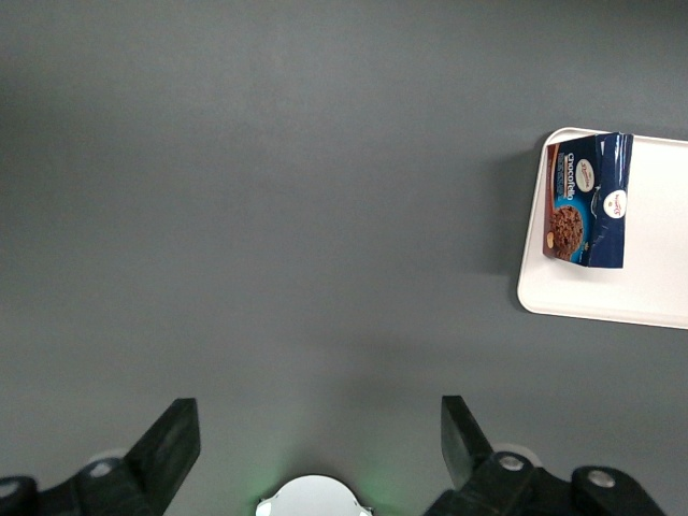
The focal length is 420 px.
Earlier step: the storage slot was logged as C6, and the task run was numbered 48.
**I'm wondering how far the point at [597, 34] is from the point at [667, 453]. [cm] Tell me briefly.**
They're about 58.2 cm apart.

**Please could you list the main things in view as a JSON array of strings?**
["dark blue cookie box", "white tray", "grey surface", "two black gripper fingers", "white rounded object at the bottom edge"]

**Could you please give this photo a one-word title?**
Cookies

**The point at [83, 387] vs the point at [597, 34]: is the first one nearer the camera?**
Nope.

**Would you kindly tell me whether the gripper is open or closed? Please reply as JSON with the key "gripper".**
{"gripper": "open"}

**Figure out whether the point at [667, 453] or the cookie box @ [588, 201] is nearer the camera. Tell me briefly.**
The cookie box @ [588, 201] sits closer.

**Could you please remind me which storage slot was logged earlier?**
Slot C6

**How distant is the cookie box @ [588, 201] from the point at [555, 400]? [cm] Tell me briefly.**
Around 30.6 cm, point to point.

